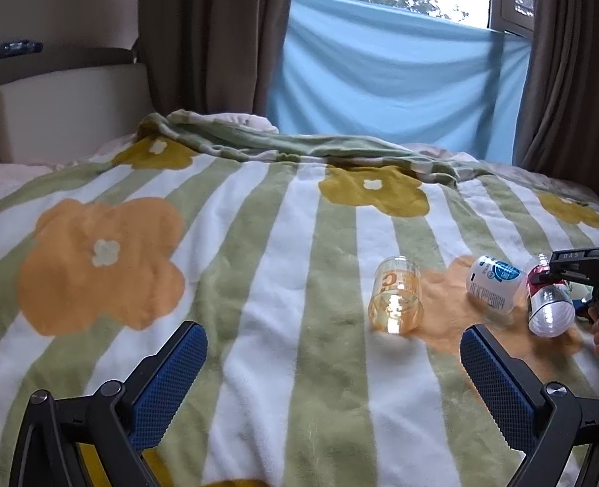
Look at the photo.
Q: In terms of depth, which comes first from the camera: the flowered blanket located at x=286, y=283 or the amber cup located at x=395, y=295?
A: amber cup
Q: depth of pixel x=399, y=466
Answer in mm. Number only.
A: 179
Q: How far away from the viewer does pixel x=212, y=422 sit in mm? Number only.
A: 215
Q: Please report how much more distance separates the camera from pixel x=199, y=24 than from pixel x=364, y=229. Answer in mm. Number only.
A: 312
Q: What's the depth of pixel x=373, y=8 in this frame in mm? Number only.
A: 900
